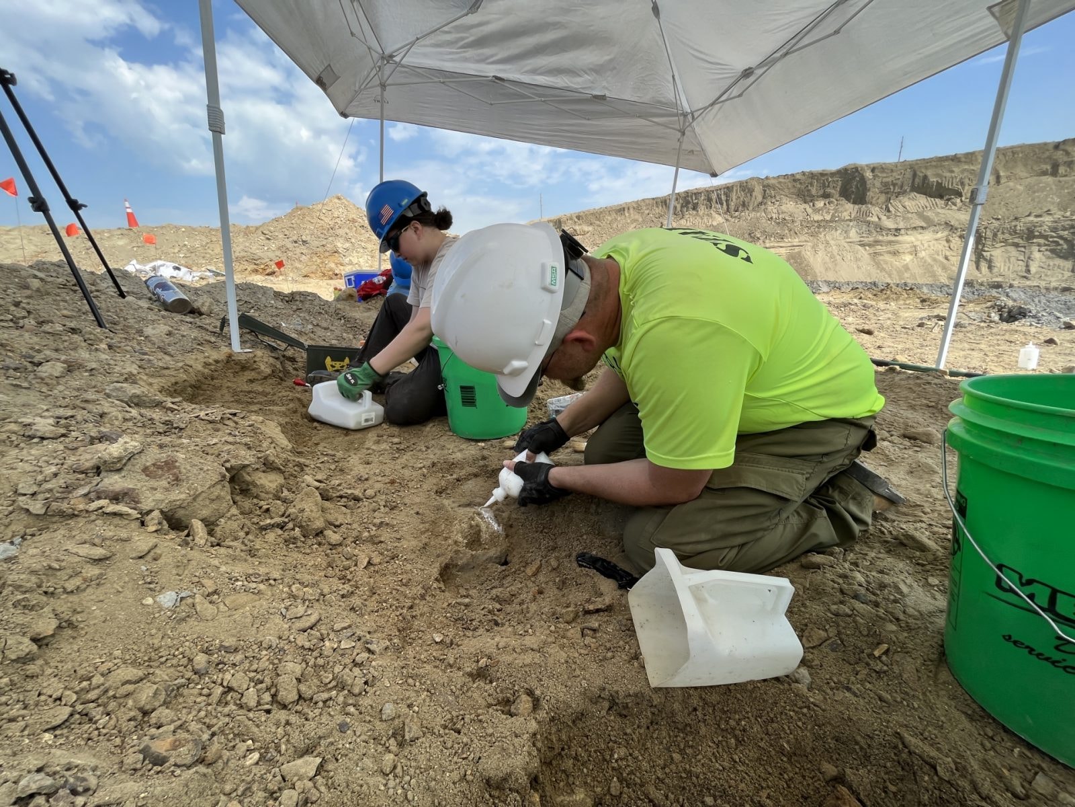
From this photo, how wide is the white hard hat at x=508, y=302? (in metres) About 0.251 m across.
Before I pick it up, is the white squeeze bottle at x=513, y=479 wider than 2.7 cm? Yes
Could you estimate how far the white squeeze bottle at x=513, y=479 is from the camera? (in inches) Around 56.9 in.
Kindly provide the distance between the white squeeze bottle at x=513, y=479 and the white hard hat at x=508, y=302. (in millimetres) It's about 544 mm.
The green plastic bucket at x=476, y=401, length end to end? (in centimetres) About 37.2 cm, I think.
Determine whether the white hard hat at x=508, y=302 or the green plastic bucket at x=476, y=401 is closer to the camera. The white hard hat is nearer.
